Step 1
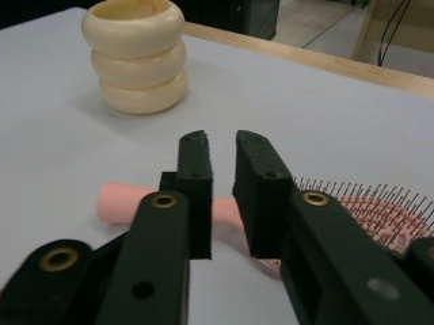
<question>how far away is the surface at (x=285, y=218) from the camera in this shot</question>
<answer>It's roughly 0.081 m from the lens.</answer>
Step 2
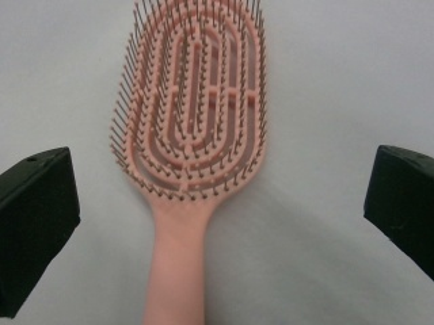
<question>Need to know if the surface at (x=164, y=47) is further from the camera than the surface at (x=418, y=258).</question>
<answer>yes</answer>
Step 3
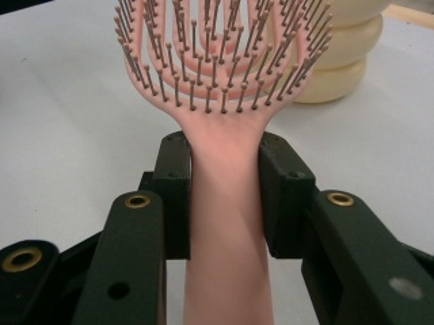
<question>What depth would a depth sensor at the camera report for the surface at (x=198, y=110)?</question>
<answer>0.094 m, roughly.</answer>
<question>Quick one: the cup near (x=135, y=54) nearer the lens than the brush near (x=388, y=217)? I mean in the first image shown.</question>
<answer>no</answer>
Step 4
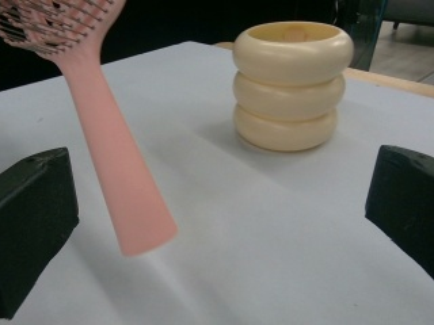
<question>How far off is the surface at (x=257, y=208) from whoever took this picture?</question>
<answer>That's 0.225 m.</answer>
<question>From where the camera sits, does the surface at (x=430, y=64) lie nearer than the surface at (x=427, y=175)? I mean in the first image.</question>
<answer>no</answer>
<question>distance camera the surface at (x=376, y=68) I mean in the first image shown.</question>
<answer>That's 0.450 m.</answer>
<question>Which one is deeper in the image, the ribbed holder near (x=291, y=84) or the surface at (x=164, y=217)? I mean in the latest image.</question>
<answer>The ribbed holder near (x=291, y=84) is the farther one.</answer>
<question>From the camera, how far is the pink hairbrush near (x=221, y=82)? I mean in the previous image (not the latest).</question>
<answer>Around 0.092 m.</answer>
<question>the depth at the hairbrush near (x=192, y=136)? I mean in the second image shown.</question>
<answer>Close to 0.151 m.</answer>
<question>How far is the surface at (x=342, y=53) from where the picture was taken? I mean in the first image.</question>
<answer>Close to 2.113 m.</answer>
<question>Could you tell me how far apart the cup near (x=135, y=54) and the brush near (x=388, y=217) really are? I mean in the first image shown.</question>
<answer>Approximately 0.252 m.</answer>
